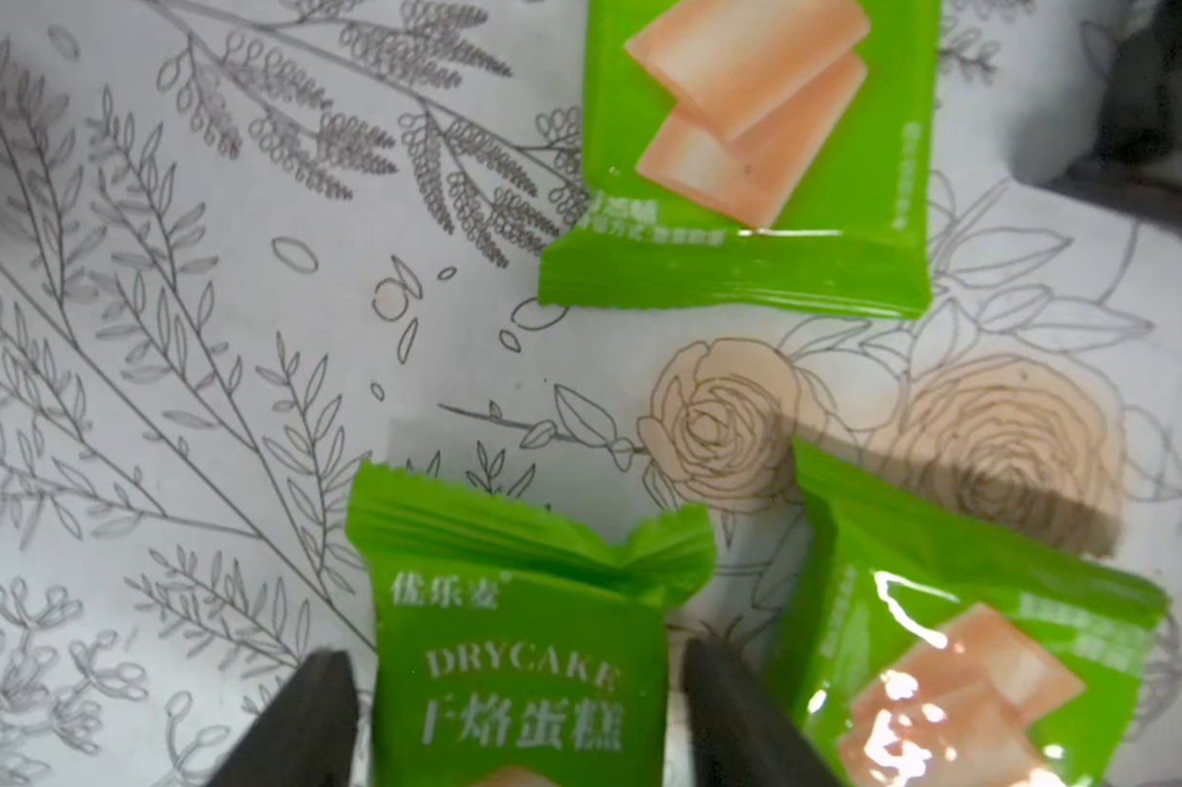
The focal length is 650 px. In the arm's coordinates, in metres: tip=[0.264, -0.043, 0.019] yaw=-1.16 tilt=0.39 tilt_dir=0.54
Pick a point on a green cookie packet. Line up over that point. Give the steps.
Green cookie packet: at (502, 734)
Spot straight below the gripper: (510, 675)
Gap right in the image ≈ -0.001 m
Gap up in the image ≈ -0.002 m
Image right, in the arm's axes = (cos(yaw), sin(yaw)) = (cos(-1.16), sin(-1.16)) = (0.399, -0.917)
Image up, in the arm's axes = (-sin(yaw), cos(yaw)) = (0.917, 0.399)
Move = gap right · image right + gap up · image up = -0.001 · (0.399, -0.917) + (-0.002) · (0.917, 0.399) = (-0.002, 0.000) m
Target = tip + move = (0.264, -0.043) + (-0.002, 0.000) = (0.262, -0.043) m
Length of the move = √((-0.002)² + 0.000²) = 0.002 m
Lined up already (within 0.02 m)? 0.002 < 0.02, so yes
